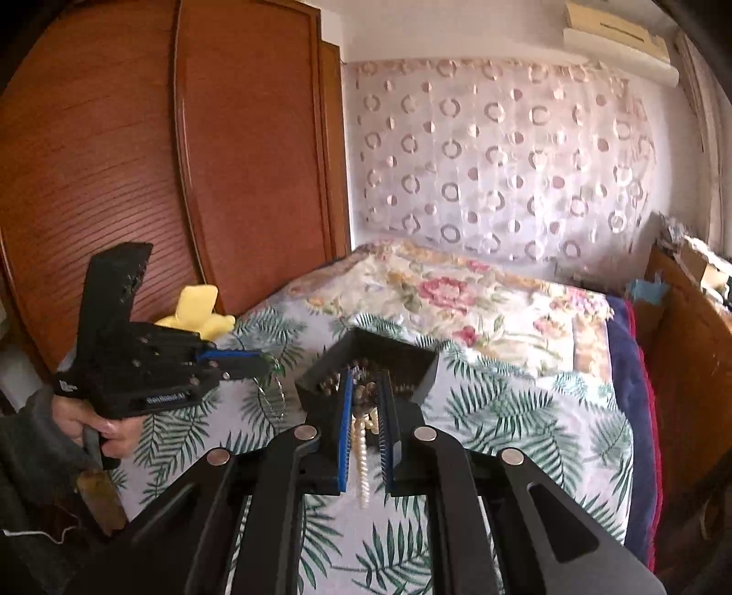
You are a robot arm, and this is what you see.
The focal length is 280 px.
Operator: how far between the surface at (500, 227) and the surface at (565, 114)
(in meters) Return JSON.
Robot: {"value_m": 0.996}
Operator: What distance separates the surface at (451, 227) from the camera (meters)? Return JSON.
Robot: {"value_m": 2.005}
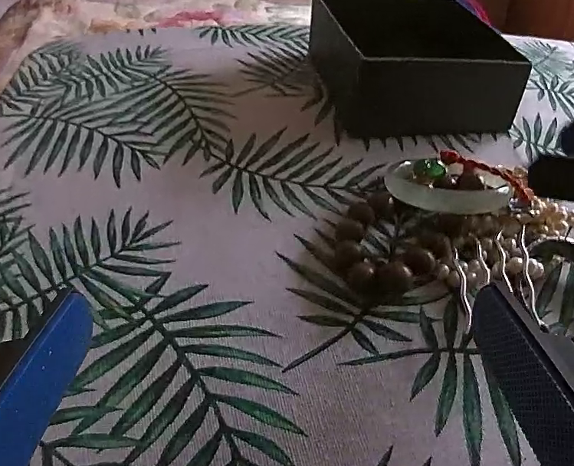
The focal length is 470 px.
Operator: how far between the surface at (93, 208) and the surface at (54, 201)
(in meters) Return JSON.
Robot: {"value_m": 0.025}
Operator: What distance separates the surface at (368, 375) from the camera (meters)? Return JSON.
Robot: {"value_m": 0.184}
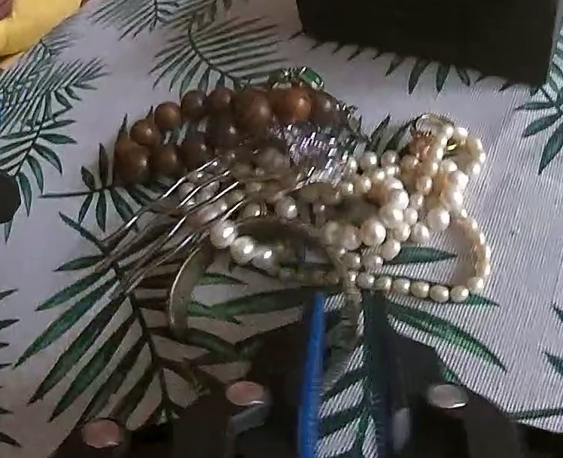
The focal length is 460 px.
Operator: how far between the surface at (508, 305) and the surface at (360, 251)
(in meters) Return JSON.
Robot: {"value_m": 0.048}
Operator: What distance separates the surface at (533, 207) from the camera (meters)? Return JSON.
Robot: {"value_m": 0.140}
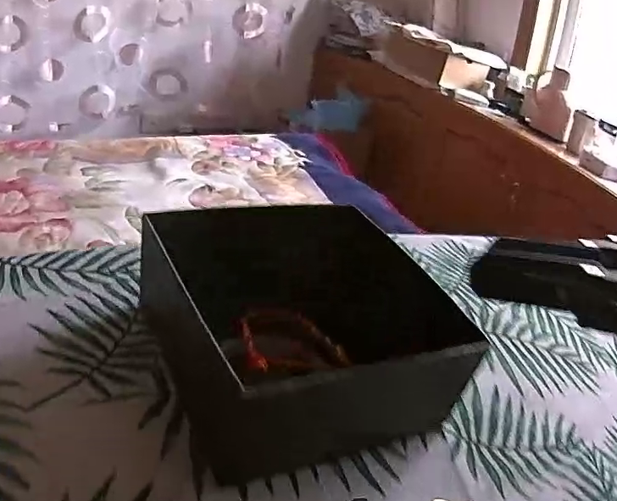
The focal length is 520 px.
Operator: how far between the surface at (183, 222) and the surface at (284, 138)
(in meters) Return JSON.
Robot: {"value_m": 1.316}
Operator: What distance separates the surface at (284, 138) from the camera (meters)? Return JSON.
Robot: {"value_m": 1.536}
